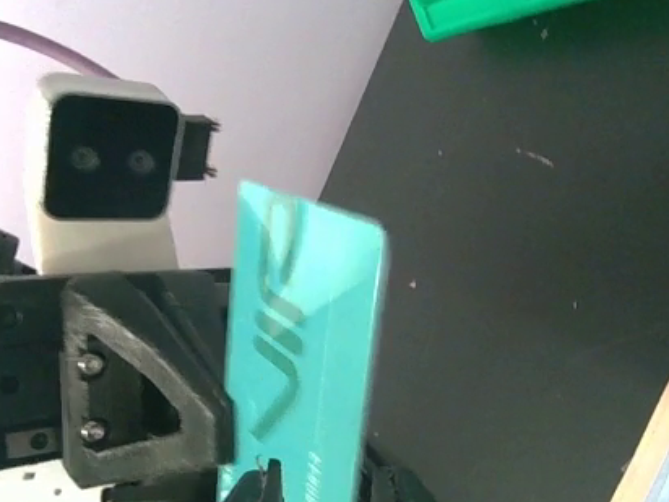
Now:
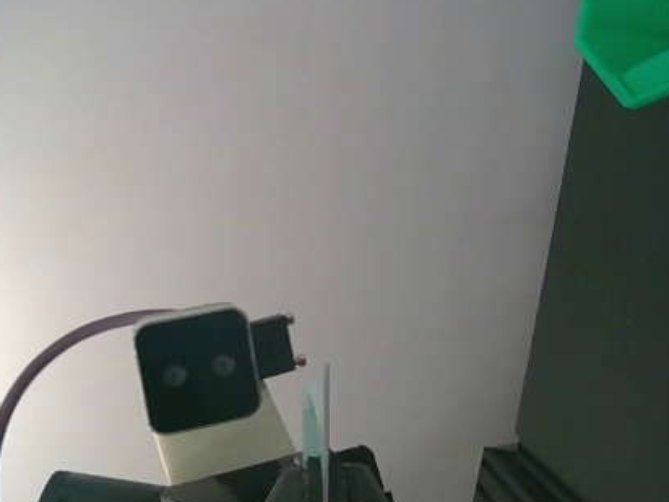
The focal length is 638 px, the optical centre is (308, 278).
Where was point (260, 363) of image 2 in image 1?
moved
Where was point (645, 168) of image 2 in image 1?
[426, 97]
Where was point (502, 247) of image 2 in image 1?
[293, 153]
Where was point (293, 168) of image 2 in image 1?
[107, 14]
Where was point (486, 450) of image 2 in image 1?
hidden
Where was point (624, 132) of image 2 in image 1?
[418, 65]
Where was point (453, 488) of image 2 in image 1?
hidden
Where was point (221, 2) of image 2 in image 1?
out of view
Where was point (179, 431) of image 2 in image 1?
moved
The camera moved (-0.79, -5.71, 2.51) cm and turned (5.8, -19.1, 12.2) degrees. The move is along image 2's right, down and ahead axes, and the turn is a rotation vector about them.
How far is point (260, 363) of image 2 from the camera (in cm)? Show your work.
In image 1: it moved, so can't triangulate
Depth ≈ 23.6 cm
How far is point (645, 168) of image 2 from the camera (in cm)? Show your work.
In image 1: (426, 97)
Lens distortion: small
With the camera's turn undone = (426, 97) rotated by (-5.8, 19.1, -12.2) degrees = (621, 102)
Parallax in y = 102 - 168 = -66 px
Pixels from centre = 102 - 278 = -176 px
Depth = (focal length * move down - pixels from centre * move ahead) / parallax = (638 * (-5.71) - (-176) * 2.51) / (-66) = (-3642.98 - (-441.76)) / (-66) = -3201.22 / (-66) = 48.5 cm
